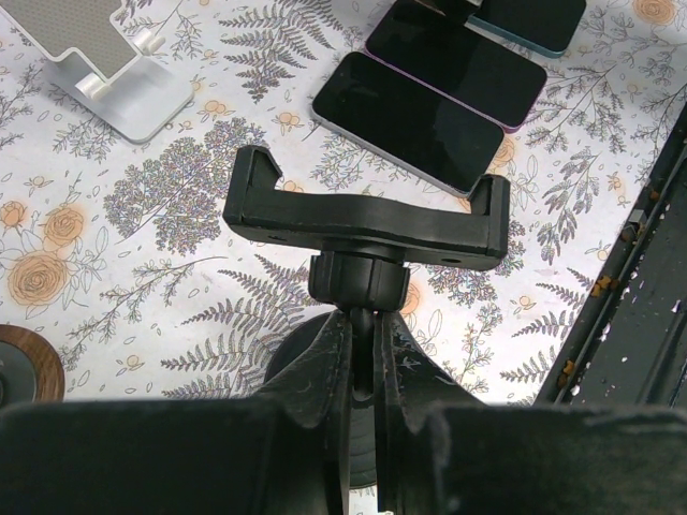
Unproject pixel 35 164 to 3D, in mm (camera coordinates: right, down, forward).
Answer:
(-232, -70, 365)

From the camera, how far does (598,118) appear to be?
0.37 meters

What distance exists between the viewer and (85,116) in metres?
0.38

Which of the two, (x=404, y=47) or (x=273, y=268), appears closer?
(x=273, y=268)

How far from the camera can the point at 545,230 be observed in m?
0.34

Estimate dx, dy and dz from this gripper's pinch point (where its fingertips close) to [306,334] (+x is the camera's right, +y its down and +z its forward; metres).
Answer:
(-0.032, 0.030, 0.156)

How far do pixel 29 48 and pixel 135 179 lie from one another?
15.7 cm

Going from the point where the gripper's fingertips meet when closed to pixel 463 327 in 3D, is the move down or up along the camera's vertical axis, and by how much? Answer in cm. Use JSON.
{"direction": "down", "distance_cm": 2.9}

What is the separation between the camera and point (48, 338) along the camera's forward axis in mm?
324

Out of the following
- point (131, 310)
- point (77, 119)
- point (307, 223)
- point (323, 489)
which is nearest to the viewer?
point (323, 489)

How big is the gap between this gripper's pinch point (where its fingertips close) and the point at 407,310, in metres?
0.18

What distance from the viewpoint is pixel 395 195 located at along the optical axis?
35.2 cm

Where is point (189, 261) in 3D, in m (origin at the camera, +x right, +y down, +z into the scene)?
(-0.109, 0.003, 0.339)

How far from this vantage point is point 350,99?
14.51 inches

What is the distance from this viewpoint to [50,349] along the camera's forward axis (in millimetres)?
318

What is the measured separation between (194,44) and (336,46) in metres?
0.12

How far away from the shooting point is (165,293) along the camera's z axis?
0.33 metres

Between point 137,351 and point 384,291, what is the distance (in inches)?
9.93

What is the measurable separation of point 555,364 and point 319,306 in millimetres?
171

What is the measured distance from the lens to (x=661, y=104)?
1.227 feet

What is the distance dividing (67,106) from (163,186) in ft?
0.36

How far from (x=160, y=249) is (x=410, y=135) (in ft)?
0.67

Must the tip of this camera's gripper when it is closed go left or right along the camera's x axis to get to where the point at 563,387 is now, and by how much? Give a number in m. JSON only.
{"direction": "right", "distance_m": 0.143}

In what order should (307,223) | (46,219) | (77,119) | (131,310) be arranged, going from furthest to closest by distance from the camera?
(77,119) → (46,219) → (131,310) → (307,223)

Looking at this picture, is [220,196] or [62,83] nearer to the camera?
[220,196]

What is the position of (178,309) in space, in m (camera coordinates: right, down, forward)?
(-0.113, 0.036, 0.328)

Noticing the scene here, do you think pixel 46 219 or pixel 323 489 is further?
pixel 46 219
